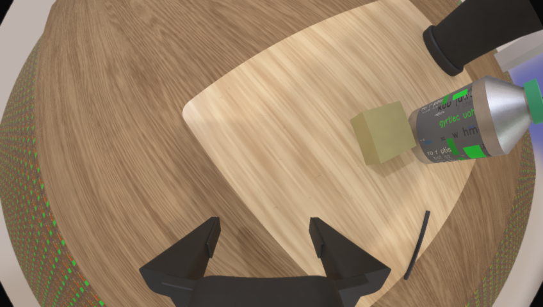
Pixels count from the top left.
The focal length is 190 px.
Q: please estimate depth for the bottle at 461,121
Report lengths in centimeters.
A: Estimated at 8.9 centimeters.
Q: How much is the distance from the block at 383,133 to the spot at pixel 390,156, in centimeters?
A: My estimate is 2.0 centimeters.
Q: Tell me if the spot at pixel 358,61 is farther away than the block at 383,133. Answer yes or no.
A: yes
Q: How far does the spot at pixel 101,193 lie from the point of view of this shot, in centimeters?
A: Close to 14.2 centimeters.
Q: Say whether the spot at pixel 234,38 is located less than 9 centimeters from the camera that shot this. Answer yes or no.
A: no
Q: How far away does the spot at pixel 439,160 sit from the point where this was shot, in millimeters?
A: The spot at pixel 439,160 sits about 132 millimeters away.
